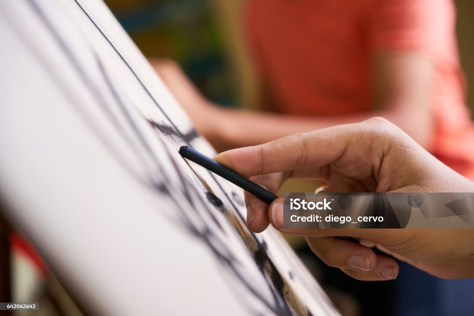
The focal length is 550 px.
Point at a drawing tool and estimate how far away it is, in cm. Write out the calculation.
Location: (234, 177)
Edges: (179, 149), (358, 241)
Apparent size = sqrt((358 - 179)^2 + (241 - 149)^2) = 201 px
True size: about 10.5 cm
Distance = focal length * true size / apparent size = 550 * 10.5 / 201 = 28.7 cm
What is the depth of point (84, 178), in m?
0.241
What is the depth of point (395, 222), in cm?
28.9
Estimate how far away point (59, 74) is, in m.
0.240
